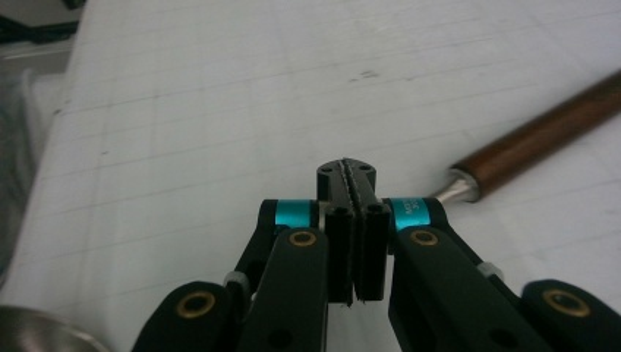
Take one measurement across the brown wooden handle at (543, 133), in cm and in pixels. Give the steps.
Physical size ≈ 1.5 cm
Edges: (535, 119), (553, 150)
Size in pixels = √((553 - 535)² + (150 - 119)²) = 36 px
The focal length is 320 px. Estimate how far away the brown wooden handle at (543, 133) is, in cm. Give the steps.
Distance = focal length · physical size / size in pixels = 320 · 1.5 / 36 = 13.3 cm
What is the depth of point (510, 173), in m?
0.13
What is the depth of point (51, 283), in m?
0.12
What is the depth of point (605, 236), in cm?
11.7
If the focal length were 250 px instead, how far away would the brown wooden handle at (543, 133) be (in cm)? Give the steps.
Distance = focal length · physical size / size in pixels = 250 · 1.5 / 36 = 10.4 cm
